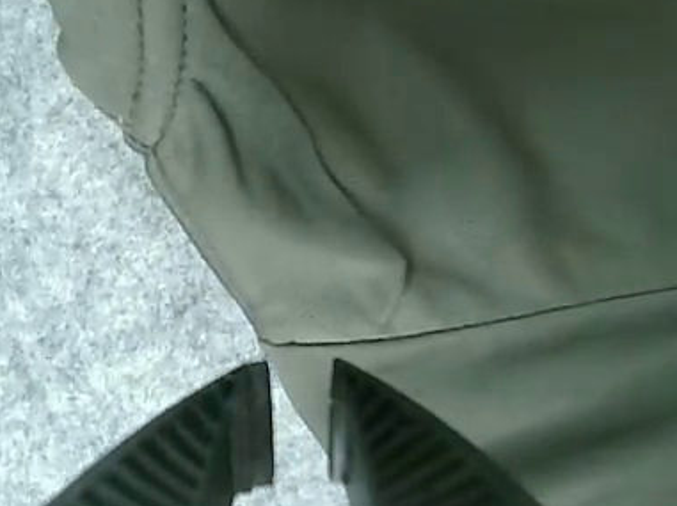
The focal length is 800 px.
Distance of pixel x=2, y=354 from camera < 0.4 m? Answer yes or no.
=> yes
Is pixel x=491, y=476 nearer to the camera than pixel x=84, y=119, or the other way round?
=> Pixel x=491, y=476, I think.
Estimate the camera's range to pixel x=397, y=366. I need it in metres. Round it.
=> It's about 0.17 m away.
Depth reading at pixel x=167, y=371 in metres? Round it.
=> Its depth is about 0.19 m.
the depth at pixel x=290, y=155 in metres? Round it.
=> Pixel x=290, y=155 sits about 0.17 m away.
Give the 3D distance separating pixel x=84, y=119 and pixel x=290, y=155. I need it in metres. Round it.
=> I get 0.04 m.
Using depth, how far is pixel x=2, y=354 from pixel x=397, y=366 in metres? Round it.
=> I get 0.09 m.
